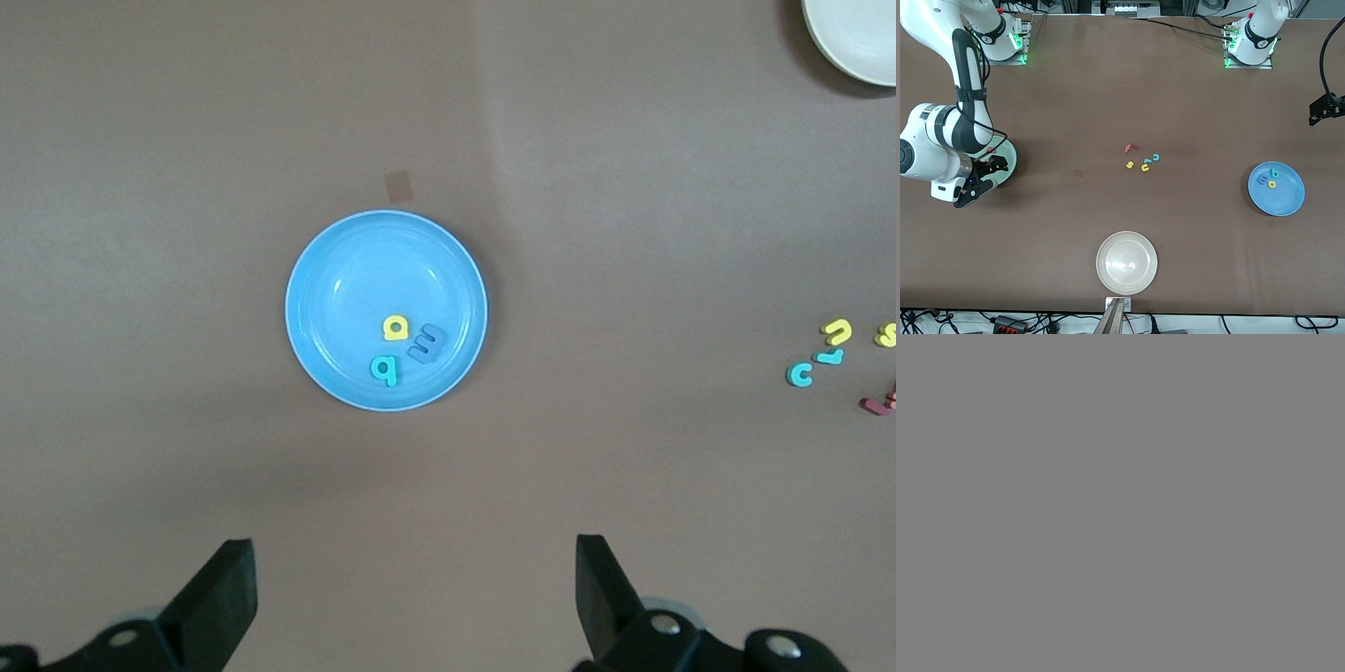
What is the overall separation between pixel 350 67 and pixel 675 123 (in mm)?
323

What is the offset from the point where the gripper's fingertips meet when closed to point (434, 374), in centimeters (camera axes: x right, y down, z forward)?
(-0.8, -2.9, 38.9)

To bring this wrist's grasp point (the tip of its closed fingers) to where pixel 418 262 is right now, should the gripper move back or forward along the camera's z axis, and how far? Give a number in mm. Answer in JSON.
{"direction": "forward", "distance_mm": 379}

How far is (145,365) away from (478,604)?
443mm

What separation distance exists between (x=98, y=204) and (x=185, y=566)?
1.290ft

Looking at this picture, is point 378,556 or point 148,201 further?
point 378,556

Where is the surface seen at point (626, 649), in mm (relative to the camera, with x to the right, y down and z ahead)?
(32, 56, 97)

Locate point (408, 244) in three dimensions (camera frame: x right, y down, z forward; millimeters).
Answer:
(-44, -97, 540)

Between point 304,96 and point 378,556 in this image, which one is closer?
point 304,96

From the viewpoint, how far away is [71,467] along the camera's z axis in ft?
1.894

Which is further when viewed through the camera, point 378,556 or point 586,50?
point 378,556

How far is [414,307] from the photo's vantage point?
549 mm

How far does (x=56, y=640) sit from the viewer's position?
1.980 ft

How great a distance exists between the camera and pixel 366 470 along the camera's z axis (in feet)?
1.897

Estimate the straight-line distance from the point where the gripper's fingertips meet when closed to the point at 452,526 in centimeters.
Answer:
44.5

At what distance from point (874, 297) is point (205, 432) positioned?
0.710 m

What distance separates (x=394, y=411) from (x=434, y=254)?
166mm

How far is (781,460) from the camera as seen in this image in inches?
22.74

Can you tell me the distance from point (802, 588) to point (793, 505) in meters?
0.098

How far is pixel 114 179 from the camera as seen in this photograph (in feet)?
1.766

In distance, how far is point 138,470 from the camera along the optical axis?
1.896 feet

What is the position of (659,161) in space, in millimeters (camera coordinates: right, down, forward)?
(205, -179, 537)

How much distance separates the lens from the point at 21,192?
0.540 meters

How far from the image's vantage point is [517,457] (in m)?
0.576

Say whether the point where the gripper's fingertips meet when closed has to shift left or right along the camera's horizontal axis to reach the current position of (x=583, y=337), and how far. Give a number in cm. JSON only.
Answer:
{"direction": "right", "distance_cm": 14.7}
